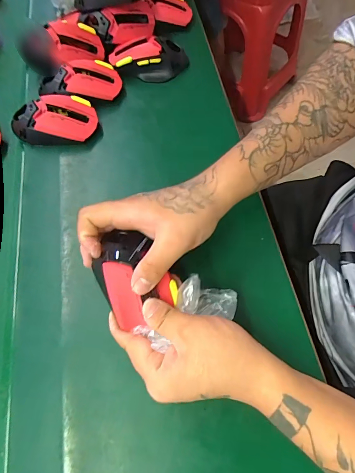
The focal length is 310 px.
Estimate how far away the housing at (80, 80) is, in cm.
46.2
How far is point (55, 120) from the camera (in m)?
0.411
